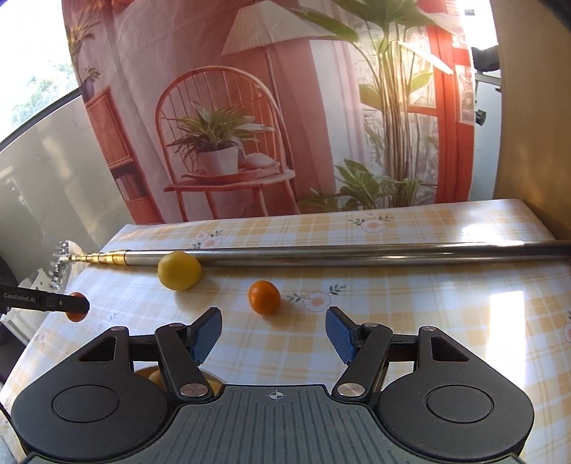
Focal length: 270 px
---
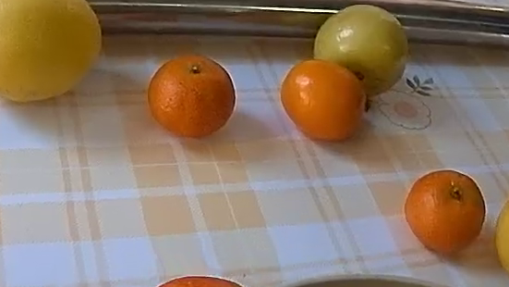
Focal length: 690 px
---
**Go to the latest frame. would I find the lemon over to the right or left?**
left

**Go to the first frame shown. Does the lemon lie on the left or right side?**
left

